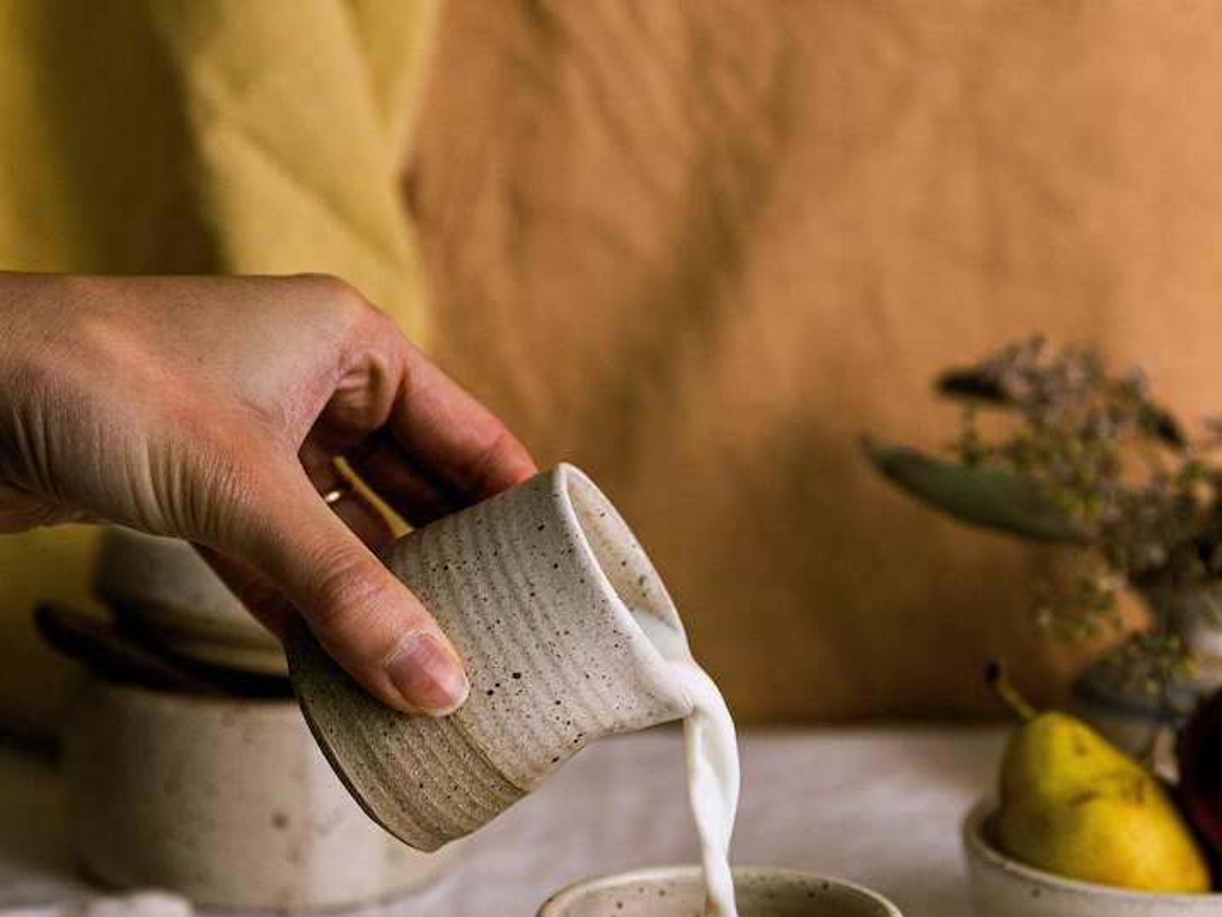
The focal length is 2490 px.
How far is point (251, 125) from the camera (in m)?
0.869
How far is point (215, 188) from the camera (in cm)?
86.8
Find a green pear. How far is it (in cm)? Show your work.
Position in the image: (1091, 812)
Edge pixels: (1004, 752), (1209, 888)
Size in pixels = sqrt((1209 - 1004)^2 + (888 - 752)^2) = 246 px
Real size: about 6.5 cm
Distance = focal length * real size / size in pixels = 2490 * 6.5 / 246 = 65.8 cm
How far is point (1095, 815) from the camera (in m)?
0.649
